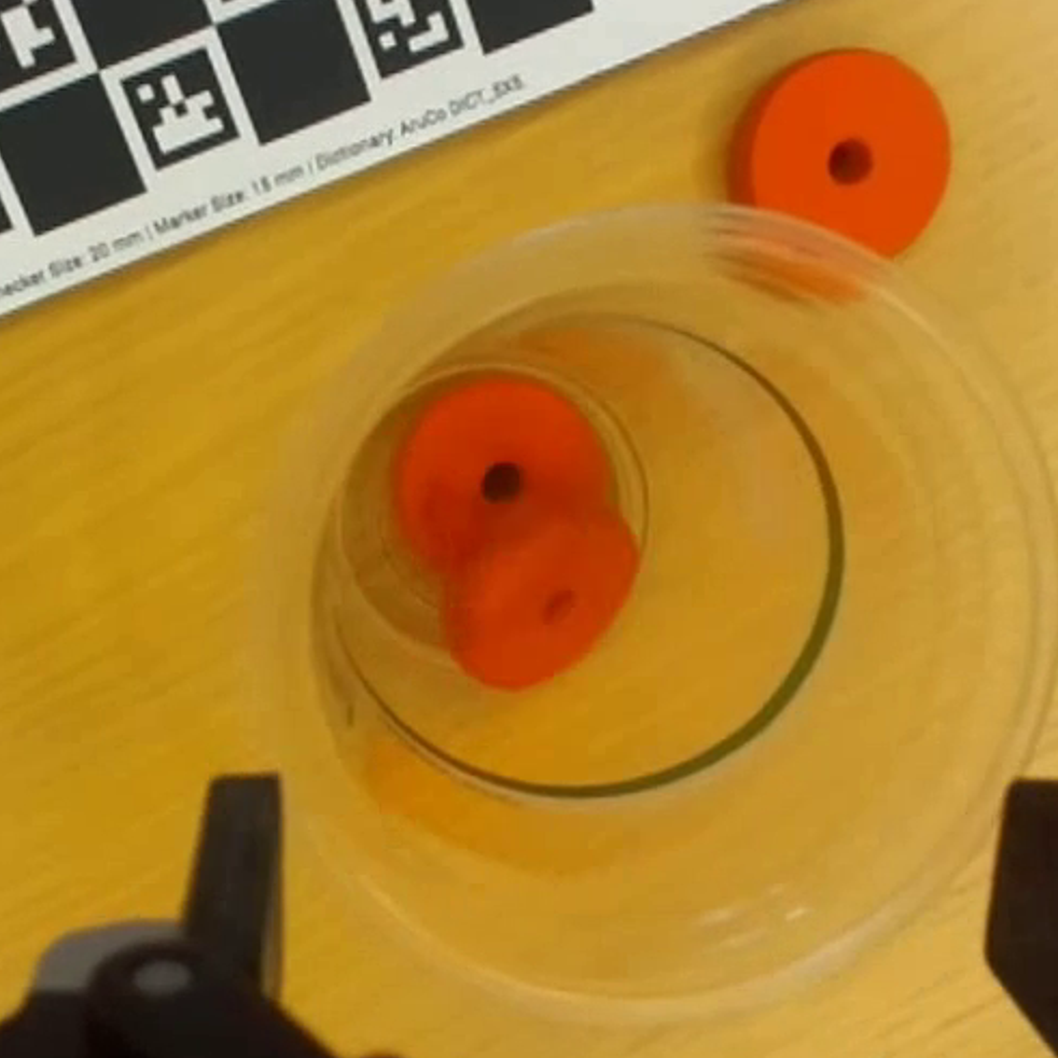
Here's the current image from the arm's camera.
For my lab report, what is the width of the round orange block seen at (839,164), in cm?

about 4cm

